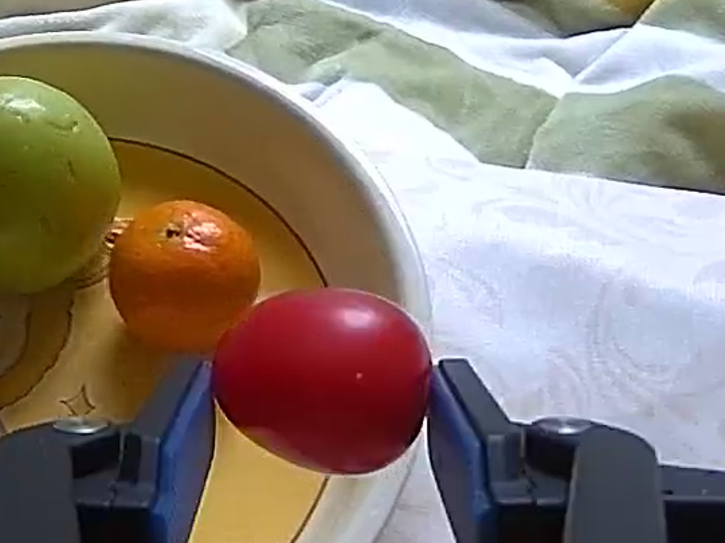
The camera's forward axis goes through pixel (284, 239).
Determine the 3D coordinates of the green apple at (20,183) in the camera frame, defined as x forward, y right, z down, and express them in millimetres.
231, -69, 9

